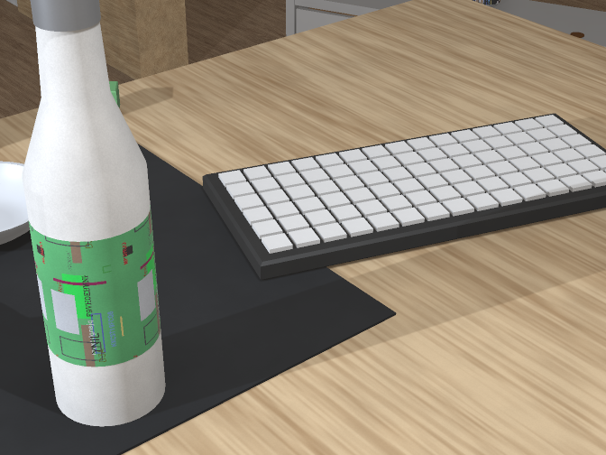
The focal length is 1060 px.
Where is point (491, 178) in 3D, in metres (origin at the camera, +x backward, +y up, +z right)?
(-0.764, 0.035, 0.136)

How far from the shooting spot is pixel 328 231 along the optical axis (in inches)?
27.59

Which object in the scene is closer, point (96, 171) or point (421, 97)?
point (96, 171)

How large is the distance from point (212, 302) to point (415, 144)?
0.234 metres

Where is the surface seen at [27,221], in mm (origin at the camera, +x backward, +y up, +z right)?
(-696, 4, -181)

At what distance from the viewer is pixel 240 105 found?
0.918 meters

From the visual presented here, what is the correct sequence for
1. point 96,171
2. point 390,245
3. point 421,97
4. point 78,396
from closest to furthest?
point 96,171, point 78,396, point 390,245, point 421,97

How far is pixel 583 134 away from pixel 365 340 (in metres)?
0.307

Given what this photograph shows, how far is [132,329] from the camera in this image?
1.767ft

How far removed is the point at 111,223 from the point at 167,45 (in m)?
2.340

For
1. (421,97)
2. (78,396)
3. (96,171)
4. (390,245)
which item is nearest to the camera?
(96,171)

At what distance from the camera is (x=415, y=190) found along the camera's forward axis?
0.750m

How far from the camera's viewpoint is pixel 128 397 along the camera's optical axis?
0.557 meters

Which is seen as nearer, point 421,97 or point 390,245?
point 390,245

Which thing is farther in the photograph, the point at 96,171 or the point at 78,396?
the point at 78,396

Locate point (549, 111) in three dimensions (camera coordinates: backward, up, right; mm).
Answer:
(-907, 99, 211)

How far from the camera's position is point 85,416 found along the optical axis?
56.1cm

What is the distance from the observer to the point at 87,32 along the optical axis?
1.544ft

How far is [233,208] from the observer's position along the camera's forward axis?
0.733 meters

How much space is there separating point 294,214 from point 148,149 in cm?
17.8

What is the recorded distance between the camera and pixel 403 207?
0.729 meters

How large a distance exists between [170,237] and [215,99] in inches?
9.22

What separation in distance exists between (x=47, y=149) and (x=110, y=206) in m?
0.039
